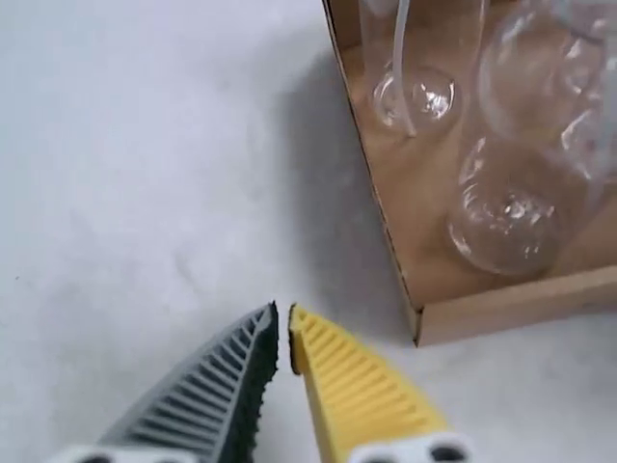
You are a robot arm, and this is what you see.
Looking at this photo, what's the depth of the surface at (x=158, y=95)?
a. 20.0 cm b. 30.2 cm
b
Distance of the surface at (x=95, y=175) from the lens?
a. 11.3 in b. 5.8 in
a
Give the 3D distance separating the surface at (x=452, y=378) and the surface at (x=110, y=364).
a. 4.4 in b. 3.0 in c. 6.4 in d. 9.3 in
c
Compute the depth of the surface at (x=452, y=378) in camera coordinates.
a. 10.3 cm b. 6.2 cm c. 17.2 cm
c
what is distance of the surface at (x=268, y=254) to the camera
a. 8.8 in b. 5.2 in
a
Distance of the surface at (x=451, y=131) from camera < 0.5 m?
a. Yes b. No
a
